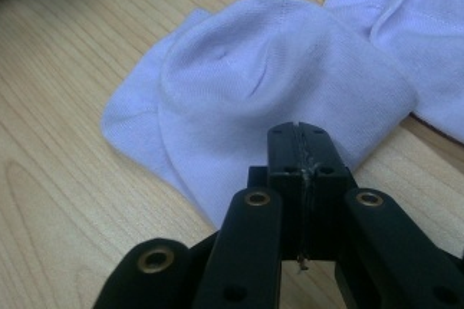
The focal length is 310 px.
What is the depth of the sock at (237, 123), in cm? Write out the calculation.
True size: about 8.3 cm
Endpoints: (175, 188), (338, 21)
Apparent size = sqrt((338 - 175)^2 + (188 - 21)^2) = 233 px
Distance from the camera = focal length * true size / apparent size = 310 * 8.3 / 233 = 11.0 cm
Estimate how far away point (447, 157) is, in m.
0.112
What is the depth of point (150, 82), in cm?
13.5
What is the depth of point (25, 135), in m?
0.136
